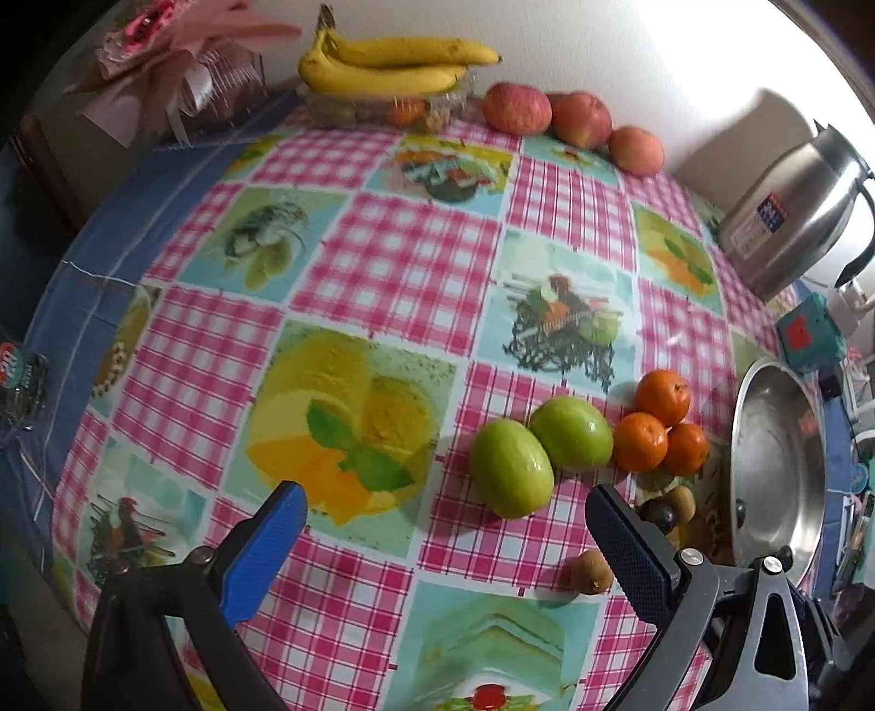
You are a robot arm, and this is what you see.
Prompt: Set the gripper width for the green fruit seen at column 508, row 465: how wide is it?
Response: 3.6 cm.

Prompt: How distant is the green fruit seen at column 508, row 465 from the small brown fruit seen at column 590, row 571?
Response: 8.0 cm.

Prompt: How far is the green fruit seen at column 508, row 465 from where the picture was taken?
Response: 15.1 cm.

